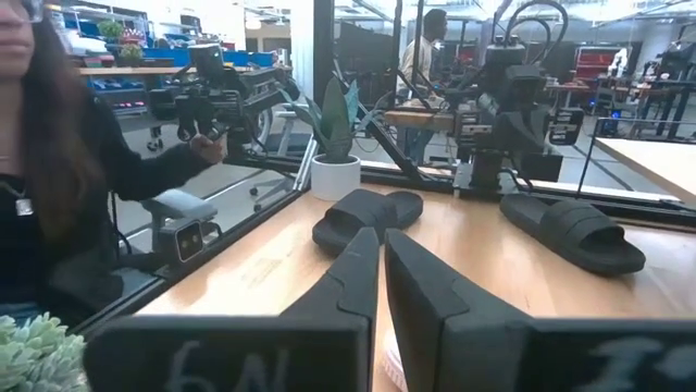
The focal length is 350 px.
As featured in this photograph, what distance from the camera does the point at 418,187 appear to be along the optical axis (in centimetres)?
76.1

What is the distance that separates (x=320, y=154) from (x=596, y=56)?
14.750ft

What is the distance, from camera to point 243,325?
3.6cm

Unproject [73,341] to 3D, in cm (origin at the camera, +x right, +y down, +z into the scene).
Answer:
(-15.6, 8.3, 19.9)

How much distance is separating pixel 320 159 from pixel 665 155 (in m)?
0.542

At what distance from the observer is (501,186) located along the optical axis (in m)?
0.725

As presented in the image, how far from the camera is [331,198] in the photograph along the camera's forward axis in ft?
2.278

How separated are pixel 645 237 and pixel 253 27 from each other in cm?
422.1

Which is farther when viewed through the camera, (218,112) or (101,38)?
(101,38)

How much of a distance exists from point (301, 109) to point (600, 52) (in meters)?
4.573

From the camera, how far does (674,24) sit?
364.1 centimetres

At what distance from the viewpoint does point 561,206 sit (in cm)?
52.9

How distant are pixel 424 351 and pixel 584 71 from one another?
15.981 ft

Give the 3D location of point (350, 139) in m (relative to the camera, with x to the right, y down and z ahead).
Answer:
(0.007, -0.108, 0.691)

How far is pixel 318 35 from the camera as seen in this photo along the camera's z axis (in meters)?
0.737

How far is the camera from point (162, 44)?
10.815ft

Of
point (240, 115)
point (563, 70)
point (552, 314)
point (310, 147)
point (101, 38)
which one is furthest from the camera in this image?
point (563, 70)

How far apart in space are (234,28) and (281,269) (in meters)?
4.273

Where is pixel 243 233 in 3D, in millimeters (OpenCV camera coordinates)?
(-160, 59, 546)

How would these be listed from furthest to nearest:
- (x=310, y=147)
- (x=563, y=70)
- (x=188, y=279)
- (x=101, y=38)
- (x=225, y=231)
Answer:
(x=563, y=70), (x=101, y=38), (x=310, y=147), (x=225, y=231), (x=188, y=279)

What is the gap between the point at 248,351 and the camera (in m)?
0.036

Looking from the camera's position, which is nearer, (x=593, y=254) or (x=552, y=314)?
(x=552, y=314)

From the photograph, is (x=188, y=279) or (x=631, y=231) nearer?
(x=188, y=279)
